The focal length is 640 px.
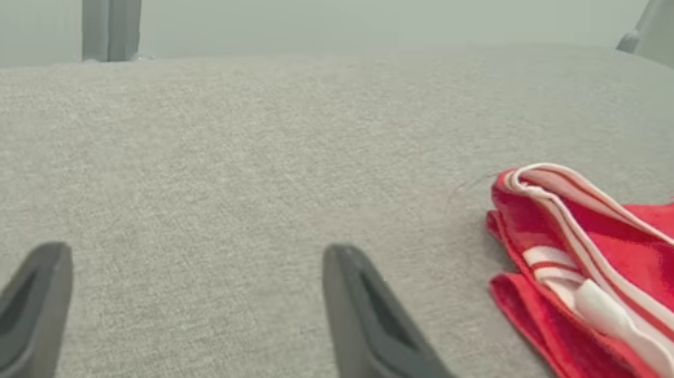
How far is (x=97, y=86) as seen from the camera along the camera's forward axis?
0.369 meters

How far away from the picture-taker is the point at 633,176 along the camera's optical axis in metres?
0.412

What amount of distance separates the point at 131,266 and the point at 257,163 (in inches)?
4.07

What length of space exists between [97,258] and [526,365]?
0.538 ft

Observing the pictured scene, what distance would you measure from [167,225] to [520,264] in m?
0.149

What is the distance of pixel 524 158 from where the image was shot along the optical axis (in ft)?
1.300

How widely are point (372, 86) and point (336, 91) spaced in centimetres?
3.4

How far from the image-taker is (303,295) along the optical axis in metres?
0.245

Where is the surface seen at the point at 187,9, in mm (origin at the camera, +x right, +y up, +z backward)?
(-179, 219, -761)

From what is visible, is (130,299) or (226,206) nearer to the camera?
(130,299)

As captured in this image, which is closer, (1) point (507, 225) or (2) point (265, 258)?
(2) point (265, 258)

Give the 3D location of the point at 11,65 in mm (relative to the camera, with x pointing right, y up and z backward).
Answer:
(-356, 142, -649)

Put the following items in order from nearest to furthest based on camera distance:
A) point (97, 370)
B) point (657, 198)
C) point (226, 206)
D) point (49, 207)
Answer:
1. point (97, 370)
2. point (49, 207)
3. point (226, 206)
4. point (657, 198)

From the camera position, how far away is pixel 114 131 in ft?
1.038

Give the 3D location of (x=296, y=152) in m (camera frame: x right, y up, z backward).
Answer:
(-0.022, 0.019, -0.337)

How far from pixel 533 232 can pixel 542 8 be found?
0.920 metres

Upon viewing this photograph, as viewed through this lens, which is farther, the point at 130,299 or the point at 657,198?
the point at 657,198

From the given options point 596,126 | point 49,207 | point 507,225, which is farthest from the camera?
point 596,126

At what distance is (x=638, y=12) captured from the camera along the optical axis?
1.294m

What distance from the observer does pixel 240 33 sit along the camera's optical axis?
81.9 centimetres

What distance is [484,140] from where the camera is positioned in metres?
0.406

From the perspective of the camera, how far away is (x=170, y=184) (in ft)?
0.932

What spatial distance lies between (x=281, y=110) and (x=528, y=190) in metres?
0.149
